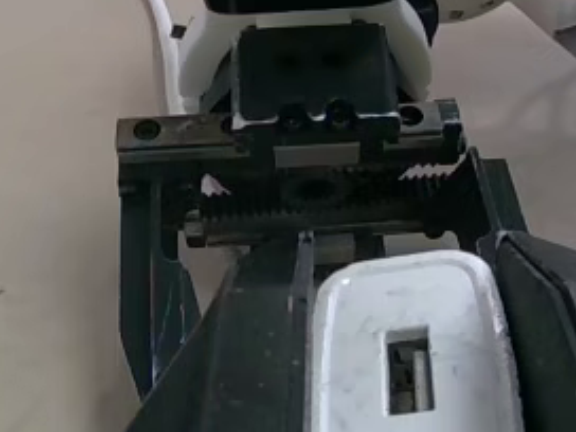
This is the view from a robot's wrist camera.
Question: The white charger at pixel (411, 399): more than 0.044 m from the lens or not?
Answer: yes

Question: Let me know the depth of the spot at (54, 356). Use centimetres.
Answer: The depth is 22.8 cm.

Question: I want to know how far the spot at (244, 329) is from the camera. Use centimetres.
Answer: Its depth is about 7.7 cm.

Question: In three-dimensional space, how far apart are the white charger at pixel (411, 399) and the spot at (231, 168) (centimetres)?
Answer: Close to 11.3 cm.

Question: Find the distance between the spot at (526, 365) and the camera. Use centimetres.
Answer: 8.1 cm from the camera.

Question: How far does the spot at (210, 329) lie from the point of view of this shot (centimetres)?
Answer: The camera is 7.8 cm from the spot at (210, 329).

